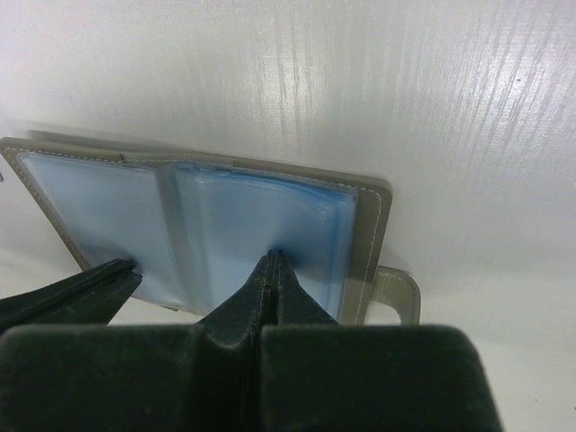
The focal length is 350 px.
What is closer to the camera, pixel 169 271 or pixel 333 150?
pixel 333 150

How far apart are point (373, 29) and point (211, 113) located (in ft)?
0.19

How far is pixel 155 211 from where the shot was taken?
0.496 ft

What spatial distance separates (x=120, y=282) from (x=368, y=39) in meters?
0.15

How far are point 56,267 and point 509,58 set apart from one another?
0.801 ft

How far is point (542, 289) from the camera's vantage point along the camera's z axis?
5.06 inches

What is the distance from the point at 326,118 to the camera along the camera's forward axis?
110 mm

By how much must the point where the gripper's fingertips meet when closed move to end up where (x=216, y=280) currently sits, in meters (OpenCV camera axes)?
(-0.030, 0.011, 0.024)

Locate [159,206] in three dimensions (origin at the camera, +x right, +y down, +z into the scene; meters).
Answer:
(-0.055, -0.005, 0.149)

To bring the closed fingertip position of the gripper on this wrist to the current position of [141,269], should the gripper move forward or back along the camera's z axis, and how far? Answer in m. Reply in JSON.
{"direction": "forward", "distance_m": 0.034}

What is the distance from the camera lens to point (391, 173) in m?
0.12

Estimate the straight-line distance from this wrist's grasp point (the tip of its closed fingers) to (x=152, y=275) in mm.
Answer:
76

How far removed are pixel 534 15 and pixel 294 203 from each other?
84 mm

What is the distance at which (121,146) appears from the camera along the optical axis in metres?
0.14

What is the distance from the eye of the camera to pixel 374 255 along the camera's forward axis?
0.14m

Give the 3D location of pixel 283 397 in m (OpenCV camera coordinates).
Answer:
(-0.001, 0.015, 0.030)

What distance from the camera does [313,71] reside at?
10.2 centimetres

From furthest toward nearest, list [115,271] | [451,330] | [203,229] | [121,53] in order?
[115,271], [203,229], [121,53], [451,330]

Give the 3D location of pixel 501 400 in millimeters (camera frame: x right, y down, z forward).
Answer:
(107, 93, 177)

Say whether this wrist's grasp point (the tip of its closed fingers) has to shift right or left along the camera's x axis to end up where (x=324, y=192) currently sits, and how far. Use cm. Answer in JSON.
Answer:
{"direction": "right", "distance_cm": 1.8}

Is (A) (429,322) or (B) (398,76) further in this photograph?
(A) (429,322)

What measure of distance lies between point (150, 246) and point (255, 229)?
58 millimetres

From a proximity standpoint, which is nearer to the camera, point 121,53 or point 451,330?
point 451,330

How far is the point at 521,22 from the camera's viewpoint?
8.3 centimetres

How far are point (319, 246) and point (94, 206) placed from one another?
0.10m

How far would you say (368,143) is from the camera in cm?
11.2

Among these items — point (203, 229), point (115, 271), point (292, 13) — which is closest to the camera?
point (292, 13)
